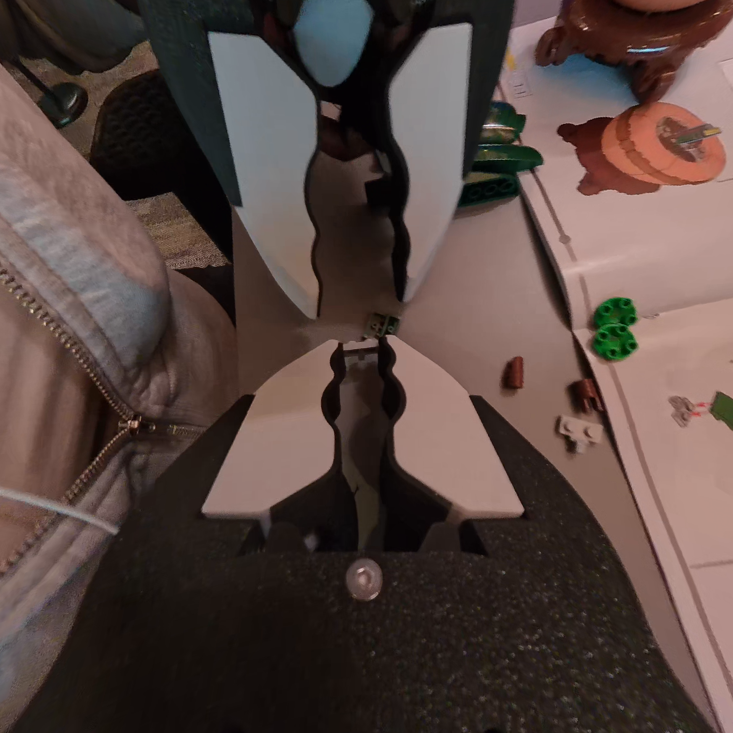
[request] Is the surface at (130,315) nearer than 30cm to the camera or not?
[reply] yep
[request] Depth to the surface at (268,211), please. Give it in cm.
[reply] 10.5cm
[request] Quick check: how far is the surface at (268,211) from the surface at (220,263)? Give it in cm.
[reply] 111.5cm
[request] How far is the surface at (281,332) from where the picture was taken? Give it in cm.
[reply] 16.8cm
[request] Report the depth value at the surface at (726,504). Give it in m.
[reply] 0.120m
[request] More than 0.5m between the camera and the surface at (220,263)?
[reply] yep
